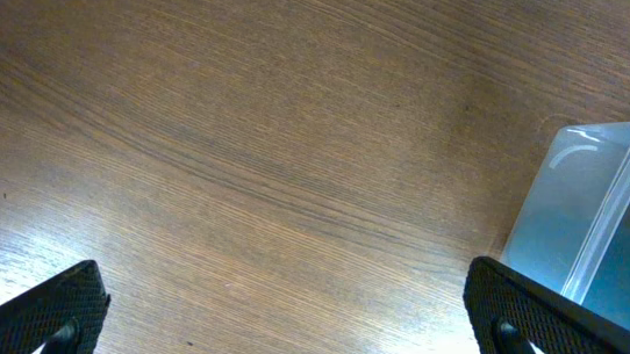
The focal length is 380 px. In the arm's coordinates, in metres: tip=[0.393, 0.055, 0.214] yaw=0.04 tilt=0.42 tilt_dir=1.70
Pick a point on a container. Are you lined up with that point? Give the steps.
Container: pixel (584, 241)
Going straight down, the gripper lands at: (297, 175)
Error right in the image ≈ 0.162 m
Error up in the image ≈ -0.024 m
Image right, in the arm's axes = (cos(yaw), sin(yaw)) = (cos(0.04), sin(0.04)) = (0.999, 0.040)
Image up, in the arm's axes = (-sin(yaw), cos(yaw)) = (-0.040, 0.999)
Move = error right * image right + error up * image up = 0.162 * (0.999, 0.040) + (-0.024) * (-0.040, 0.999) = (0.163, -0.017) m
New position = tip + move = (0.393, 0.055) + (0.163, -0.017) = (0.556, 0.038) m
Distance to move = sqrt(0.163^2 + (-0.017)^2) = 0.164 m
Lined up (within 0.02 m)? 0.164 >= 0.02, so no
